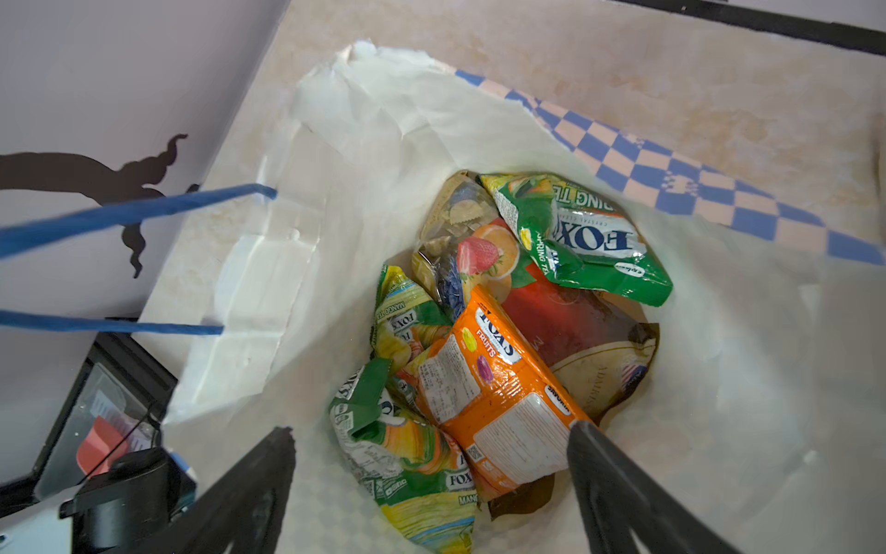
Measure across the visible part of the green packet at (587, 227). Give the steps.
Real span ~ 8.1 cm
Endpoints: (537, 264), (617, 206)
Span in pixels = sqrt((617 - 537)**2 + (264 - 206)**2) = 99 px
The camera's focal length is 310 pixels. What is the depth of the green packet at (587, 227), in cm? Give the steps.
Depth = focal length * real span / span in pixels = 310 * 8.1 / 99 = 25.4 cm
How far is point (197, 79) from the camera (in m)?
0.516
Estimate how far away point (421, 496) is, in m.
0.227
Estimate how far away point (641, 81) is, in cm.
36.8
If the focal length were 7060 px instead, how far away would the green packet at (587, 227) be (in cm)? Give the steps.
Depth = focal length * real span / span in pixels = 7060 * 8.1 / 99 = 577.6 cm
